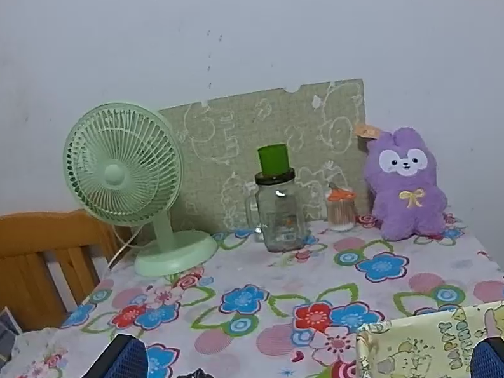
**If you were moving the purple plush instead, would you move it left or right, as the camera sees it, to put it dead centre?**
left

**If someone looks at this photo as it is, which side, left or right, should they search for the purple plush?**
right

